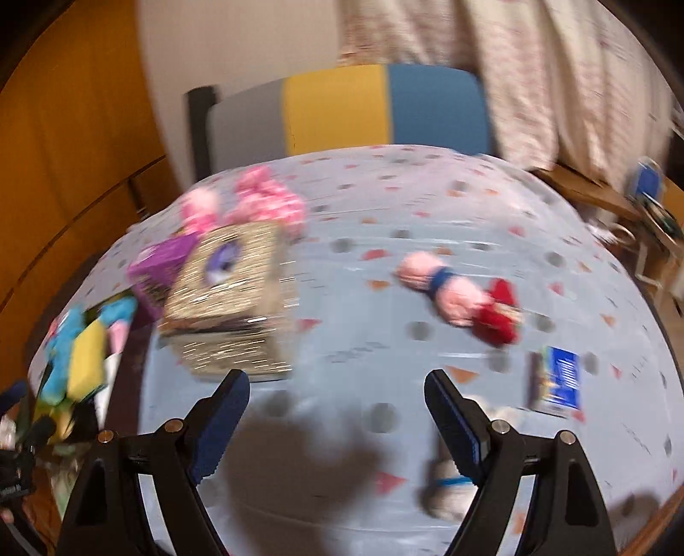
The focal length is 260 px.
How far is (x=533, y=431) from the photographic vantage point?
181mm

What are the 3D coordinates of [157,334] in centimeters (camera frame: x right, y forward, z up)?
(-27.2, 33.1, -5.4)

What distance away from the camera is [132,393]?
0.796 ft

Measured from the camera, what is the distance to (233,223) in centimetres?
31.7

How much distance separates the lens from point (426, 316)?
1.009 feet

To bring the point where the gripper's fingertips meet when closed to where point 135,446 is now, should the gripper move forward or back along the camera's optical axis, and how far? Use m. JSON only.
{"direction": "back", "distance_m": 0.073}

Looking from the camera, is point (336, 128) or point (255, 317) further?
point (336, 128)

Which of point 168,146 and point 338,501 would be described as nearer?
point 338,501

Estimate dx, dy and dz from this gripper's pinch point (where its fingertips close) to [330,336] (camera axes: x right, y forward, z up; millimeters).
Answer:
(-7, 173, -7)

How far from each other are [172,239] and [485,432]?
1.295 ft

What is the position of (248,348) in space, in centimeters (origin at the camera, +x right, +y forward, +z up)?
(-7.6, 21.5, -4.3)

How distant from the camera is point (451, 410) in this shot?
0.081 meters

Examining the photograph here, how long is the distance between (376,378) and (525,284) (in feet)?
0.888

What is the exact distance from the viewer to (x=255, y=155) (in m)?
0.900

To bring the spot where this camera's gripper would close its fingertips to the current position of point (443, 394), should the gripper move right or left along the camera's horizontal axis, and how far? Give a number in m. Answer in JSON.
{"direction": "right", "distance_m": 0.040}

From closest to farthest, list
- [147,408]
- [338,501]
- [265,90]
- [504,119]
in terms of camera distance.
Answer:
[338,501]
[147,408]
[504,119]
[265,90]

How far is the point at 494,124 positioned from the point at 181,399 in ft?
3.708

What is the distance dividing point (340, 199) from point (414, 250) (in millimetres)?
253

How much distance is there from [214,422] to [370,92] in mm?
995

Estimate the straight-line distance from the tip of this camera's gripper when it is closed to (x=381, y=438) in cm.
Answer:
12.8

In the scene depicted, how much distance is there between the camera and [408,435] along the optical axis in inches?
8.28

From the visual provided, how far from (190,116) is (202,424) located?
1385 millimetres

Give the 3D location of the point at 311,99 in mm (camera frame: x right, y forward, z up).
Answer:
(-86, 748, 726)

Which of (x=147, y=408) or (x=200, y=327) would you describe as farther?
(x=147, y=408)

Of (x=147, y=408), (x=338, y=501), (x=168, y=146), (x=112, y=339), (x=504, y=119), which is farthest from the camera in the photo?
(x=168, y=146)

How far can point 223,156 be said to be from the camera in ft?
3.044

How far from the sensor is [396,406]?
23.3 cm
